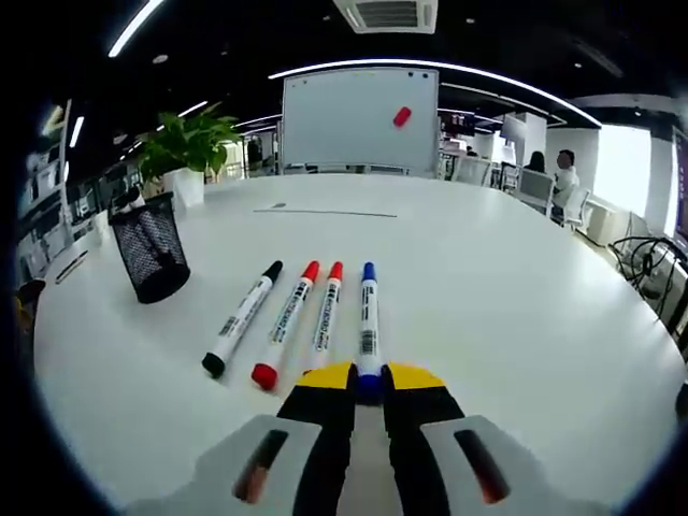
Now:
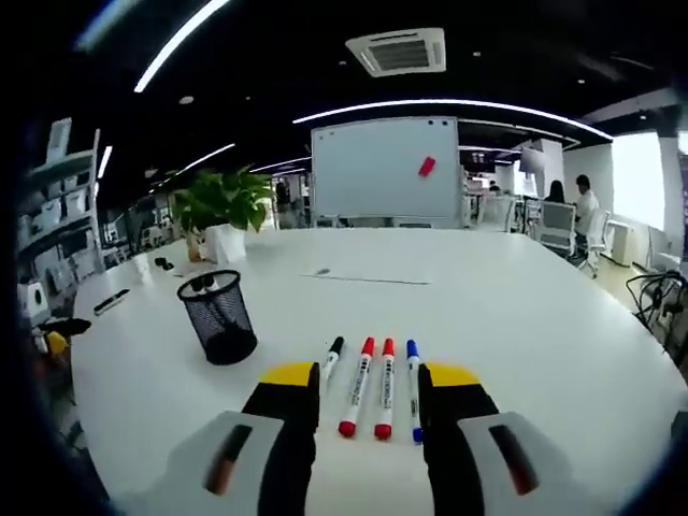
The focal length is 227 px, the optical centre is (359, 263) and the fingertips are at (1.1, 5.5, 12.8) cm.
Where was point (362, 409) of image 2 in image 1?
[289, 347]
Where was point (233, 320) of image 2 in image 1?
[167, 253]
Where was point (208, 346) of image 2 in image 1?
[140, 286]
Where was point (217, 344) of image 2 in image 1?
[150, 283]
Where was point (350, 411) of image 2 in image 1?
[271, 350]
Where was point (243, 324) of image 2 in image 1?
[177, 257]
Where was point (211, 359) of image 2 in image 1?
[142, 299]
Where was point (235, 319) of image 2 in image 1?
[169, 252]
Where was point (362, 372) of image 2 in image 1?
[296, 299]
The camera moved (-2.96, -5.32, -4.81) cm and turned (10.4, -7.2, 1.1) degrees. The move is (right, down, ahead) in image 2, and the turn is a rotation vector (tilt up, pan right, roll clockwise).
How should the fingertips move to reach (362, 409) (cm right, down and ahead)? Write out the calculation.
In image 1: (289, 347)
Lens distortion: too large to triangulate
Estimated depth ≈ 17.8 cm
Right of the camera ≈ 0.3 cm
Down from the camera ≈ 13.5 cm
From the fingertips = (right, down, depth) - fingertips = (0.3, 13.5, 17.8) - (1.1, 5.5, 12.8) = (-0.8, 8.0, 5.0) cm
Would the fingertips close on that exact spot? no
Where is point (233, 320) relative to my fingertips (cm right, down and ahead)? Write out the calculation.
In image 1: (167, 253)
Lens distortion: too large to triangulate
Estimated depth ≈ 23.2 cm
Right of the camera ≈ -14.8 cm
Down from the camera ≈ 6.8 cm
From the fingertips = (right, down, depth) - fingertips = (-14.8, 6.8, 23.2) - (1.1, 5.5, 12.8) = (-15.9, 1.3, 10.4) cm
Would the fingertips close on that exact spot? no
